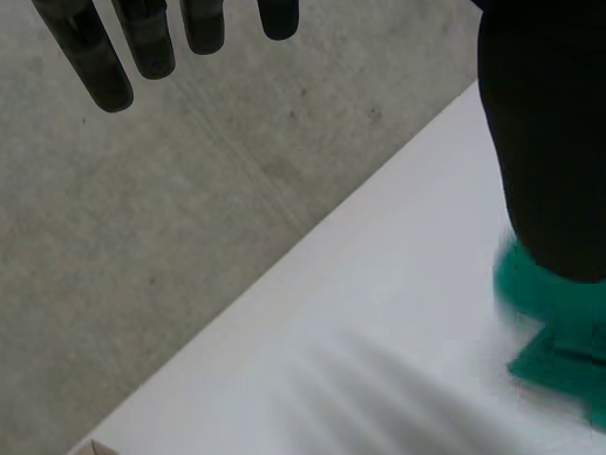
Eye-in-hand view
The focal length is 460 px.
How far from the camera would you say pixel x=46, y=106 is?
approx. 0.56 metres
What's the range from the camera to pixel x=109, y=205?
approx. 0.60 metres
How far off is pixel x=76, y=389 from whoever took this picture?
approx. 0.61 metres
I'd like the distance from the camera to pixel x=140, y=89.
approx. 0.60 metres
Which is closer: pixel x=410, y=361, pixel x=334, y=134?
pixel x=410, y=361
